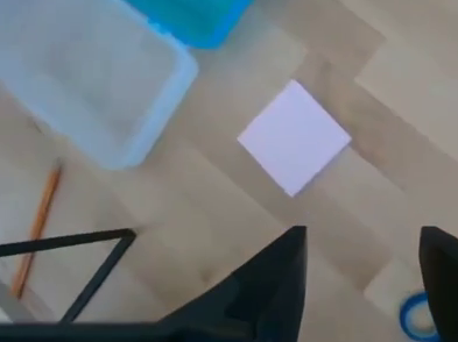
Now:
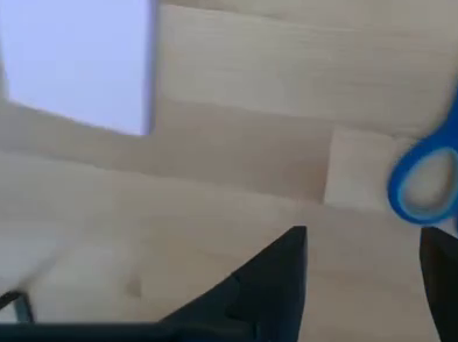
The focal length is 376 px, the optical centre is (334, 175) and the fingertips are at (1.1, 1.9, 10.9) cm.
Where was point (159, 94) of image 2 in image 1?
[315, 183]
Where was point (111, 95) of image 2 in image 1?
[291, 169]
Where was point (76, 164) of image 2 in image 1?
[239, 187]
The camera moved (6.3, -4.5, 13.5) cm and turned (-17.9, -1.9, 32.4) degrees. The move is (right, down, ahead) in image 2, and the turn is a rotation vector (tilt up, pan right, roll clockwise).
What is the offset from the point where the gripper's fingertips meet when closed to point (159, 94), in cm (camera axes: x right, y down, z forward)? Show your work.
Match in image 1: (315, 183)
Lens distortion: small
Corrected for the turn = (315, 183) rotated by (17.9, 1.9, -32.4) degrees = (301, 75)
Parallax in x = 301 − 159 = 142 px
Pixels from centre = 301 − 334 = -33 px
Depth = (focal length × move right − pixels from centre × move ahead) ÷ parallax = (376 × 6.3 − (-33) × 13.5) ÷ 142 = (2368.8 − (-445.5)) ÷ 142 = 2814.3 ÷ 142 = 19.8 cm
Right of the camera = (x − centre x) × depth ÷ focal length = (159 − 334) × 19.8 ÷ 376 = -9.2 cm
Down from the camera = (y − centre y) × depth ÷ focal length = (94 − 175) × 19.8 ÷ 376 = -4.3 cm
From the fingertips = (right, down, depth) − fingertips = (-9.2, -4.3, 19.8) − (1.1, 1.9, 10.9) = (-10.3, -6.2, 8.9) cm
Between the fingers? no
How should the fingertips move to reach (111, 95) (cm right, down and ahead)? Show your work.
Match in image 1: (291, 169)
Lens distortion: small
Corrected for the turn = (291, 169) rotated by (17.9, 1.9, -32.4) degrees = (272, 76)
Parallax in x = 272 − 111 = 161 px
Pixels from centre = 272 − 334 = -62 px
Depth = (focal length × move right − pixels from centre × move ahead) ÷ parallax = (376 × 6.3 − (-62) × 13.5) ÷ 161 = (2368.8 − (-837)) ÷ 161 = 3205.8 ÷ 161 = 19.9 cm
Right of the camera ≈ -12.0 cm
Down from the camera ≈ -4.3 cm
From the fingertips = (right, down, depth) − fingertips = (-12.0, -4.3, 19.9) − (1.1, 1.9, 10.9) = (-13.1, -6.2, 9.0) cm
Between the fingers? no
